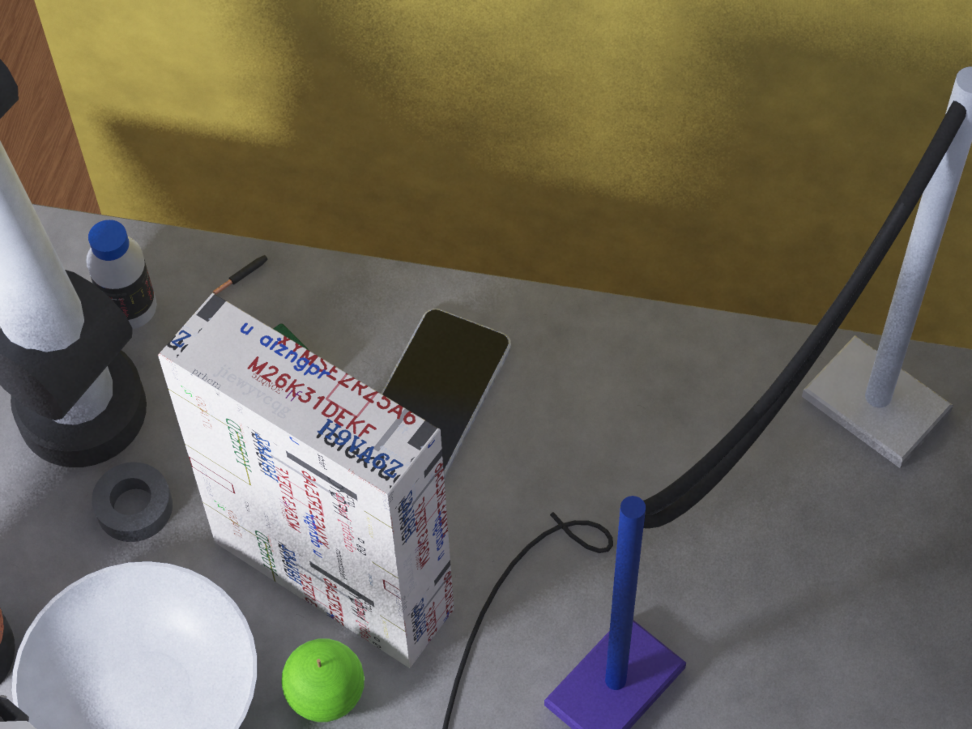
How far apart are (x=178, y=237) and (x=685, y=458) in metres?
0.466

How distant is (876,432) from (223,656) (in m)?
0.532

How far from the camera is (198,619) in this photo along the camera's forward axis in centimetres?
155.6

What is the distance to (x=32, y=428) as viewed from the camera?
162.0cm

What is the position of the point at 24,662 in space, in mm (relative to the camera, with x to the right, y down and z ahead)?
(-336, 217, 1515)

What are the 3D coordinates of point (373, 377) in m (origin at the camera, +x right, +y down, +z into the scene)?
(-0.090, 0.011, 1.678)

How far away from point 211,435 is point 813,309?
75.6 centimetres

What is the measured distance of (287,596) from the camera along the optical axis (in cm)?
158.3

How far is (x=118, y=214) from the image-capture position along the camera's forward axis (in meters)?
2.071

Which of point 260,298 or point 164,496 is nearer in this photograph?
point 164,496

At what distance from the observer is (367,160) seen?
75.05 inches

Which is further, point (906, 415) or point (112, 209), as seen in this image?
point (112, 209)

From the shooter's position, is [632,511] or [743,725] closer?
[632,511]

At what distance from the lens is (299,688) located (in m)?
1.494

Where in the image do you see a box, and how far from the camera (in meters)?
(314,477), 1.357 meters

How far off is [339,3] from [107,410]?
15.25 inches

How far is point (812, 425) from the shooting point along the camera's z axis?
1.649 metres

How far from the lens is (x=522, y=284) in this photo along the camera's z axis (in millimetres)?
1720
